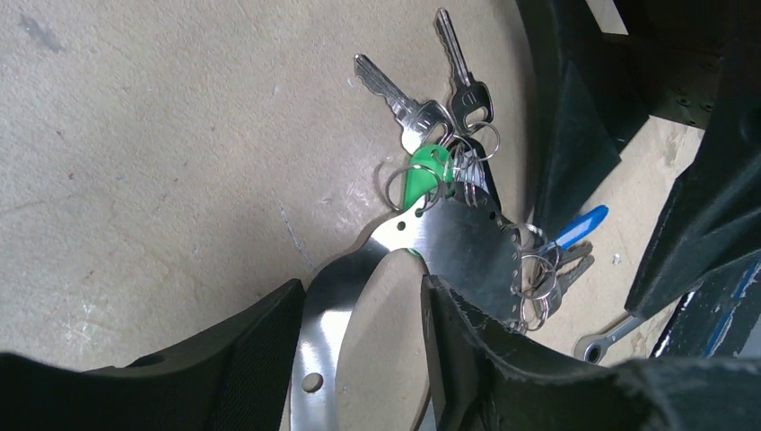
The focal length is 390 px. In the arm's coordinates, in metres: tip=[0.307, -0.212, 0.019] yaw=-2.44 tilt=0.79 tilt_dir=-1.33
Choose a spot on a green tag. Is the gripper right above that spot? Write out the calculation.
Green tag: at (432, 154)
Going straight down, the gripper lands at: (352, 271)
Gap right in the picture: about 0.036 m
Gap up in the picture: about 0.049 m
Picture right, in the arm's axes = (cos(yaw), sin(yaw)) = (cos(-2.44), sin(-2.44)) = (-0.764, -0.645)
Picture up, in the arm's axes = (-sin(yaw), cos(yaw)) = (0.645, -0.764)
Move = gap right * picture right + gap up * picture up = 0.036 * (-0.764, -0.645) + 0.049 * (0.645, -0.764) = (0.004, -0.061) m
New position = tip + move = (0.307, -0.212) + (0.004, -0.061) = (0.311, -0.273) m
Distance to move = sqrt(0.004^2 + (-0.061)^2) = 0.061 m
Lined up (within 0.02 m)? 0.061 >= 0.02, so no
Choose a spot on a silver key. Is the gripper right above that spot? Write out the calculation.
Silver key: at (418, 117)
Going straight down, the gripper lands at: (352, 271)
Gap right in the picture: about 0.030 m
Gap up in the picture: about 0.065 m
Picture right, in the arm's axes = (cos(yaw), sin(yaw)) = (cos(-2.44), sin(-2.44)) = (-0.764, -0.645)
Picture up, in the arm's axes = (-sin(yaw), cos(yaw)) = (0.645, -0.764)
Move = gap right * picture right + gap up * picture up = 0.030 * (-0.764, -0.645) + 0.065 * (0.645, -0.764) = (0.019, -0.069) m
New position = tip + move = (0.307, -0.212) + (0.019, -0.069) = (0.326, -0.281) m
Distance to move = sqrt(0.019^2 + (-0.069)^2) = 0.072 m
Lined up (within 0.02 m)? 0.072 >= 0.02, so no
